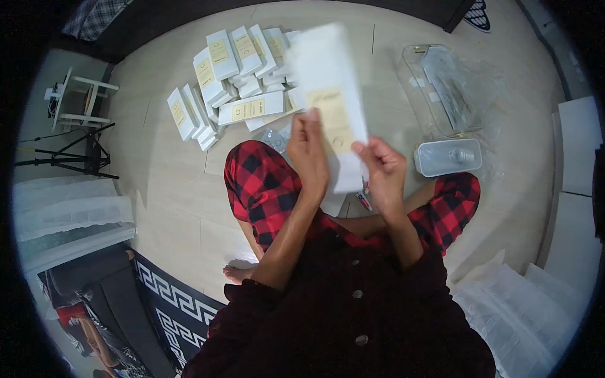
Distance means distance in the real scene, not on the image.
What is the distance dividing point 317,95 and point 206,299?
0.803m

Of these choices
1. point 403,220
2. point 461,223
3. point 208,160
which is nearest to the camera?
point 403,220

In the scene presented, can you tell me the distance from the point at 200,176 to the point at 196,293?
1.602ft

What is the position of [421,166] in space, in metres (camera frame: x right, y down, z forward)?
(0.286, -0.055, 0.403)

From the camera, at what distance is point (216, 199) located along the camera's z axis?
1.889ft

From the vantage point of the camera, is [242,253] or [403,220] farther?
[242,253]

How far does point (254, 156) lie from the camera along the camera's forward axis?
0.433 meters

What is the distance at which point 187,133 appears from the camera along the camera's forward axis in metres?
0.480

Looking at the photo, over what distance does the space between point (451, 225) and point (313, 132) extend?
36.2cm

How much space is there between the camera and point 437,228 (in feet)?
1.097

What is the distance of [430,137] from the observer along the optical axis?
1.440 ft

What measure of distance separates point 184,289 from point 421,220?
900 millimetres

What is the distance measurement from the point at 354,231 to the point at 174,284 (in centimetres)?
79.7

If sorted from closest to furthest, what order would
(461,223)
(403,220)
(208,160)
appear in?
1. (403,220)
2. (461,223)
3. (208,160)

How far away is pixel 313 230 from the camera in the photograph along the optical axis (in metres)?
0.429

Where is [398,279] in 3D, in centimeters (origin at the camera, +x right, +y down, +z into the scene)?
(15.4, 14.6, 26.3)

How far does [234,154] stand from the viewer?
45.0cm

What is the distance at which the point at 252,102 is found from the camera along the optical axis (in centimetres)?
47.2

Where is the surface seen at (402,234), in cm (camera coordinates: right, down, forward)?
(14.7, 6.6, 25.3)

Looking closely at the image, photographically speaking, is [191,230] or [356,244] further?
[191,230]

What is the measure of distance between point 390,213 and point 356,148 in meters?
0.103

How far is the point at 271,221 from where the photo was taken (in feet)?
1.342
